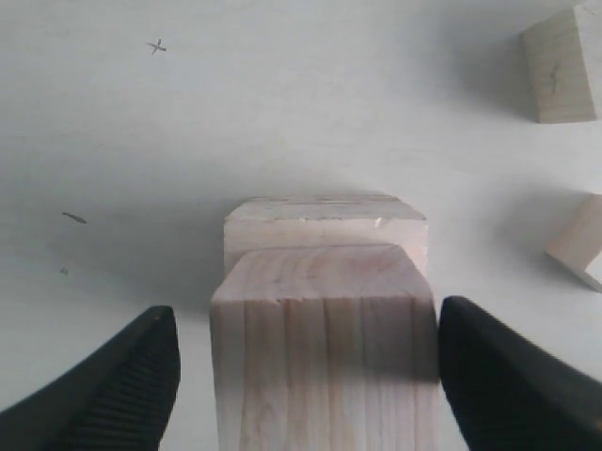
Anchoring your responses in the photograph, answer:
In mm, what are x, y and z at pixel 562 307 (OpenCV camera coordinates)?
(145, 56, 259)

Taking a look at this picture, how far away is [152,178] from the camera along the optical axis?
25.7cm

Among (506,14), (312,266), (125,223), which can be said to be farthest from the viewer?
(125,223)

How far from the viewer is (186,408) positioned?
0.276 m

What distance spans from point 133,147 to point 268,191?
0.078 metres

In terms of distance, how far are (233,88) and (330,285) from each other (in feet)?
0.503

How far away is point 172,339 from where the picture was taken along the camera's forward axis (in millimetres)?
116

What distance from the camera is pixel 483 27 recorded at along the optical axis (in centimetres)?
23.9

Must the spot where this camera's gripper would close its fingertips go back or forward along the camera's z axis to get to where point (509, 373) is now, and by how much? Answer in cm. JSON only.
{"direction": "back", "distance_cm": 3.6}

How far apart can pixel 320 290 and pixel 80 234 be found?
0.189 m

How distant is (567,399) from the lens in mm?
72

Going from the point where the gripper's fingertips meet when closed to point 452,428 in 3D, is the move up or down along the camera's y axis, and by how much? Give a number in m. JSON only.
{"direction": "down", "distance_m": 0.096}

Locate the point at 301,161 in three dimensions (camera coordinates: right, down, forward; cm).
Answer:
(0.1, -2.5, 25.3)

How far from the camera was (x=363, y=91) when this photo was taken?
9.69 inches

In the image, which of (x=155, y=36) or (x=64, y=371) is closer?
(x=155, y=36)

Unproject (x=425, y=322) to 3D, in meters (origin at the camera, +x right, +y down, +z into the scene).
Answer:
(0.032, 0.029, 0.118)

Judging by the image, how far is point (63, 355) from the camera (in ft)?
0.900

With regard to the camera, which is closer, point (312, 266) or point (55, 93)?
point (312, 266)

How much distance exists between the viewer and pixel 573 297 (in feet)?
0.845

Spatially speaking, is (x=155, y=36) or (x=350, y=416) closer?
(x=350, y=416)

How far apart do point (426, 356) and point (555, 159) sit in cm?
17.7

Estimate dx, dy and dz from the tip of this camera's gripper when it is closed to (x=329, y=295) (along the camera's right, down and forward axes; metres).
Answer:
(0.006, -0.011, 0.000)

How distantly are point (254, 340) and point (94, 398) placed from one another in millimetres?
48

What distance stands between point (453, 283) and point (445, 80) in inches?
4.34

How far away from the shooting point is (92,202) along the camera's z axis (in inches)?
10.26

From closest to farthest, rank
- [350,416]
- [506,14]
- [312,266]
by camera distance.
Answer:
[350,416] < [312,266] < [506,14]

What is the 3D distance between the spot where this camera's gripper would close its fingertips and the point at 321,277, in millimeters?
22
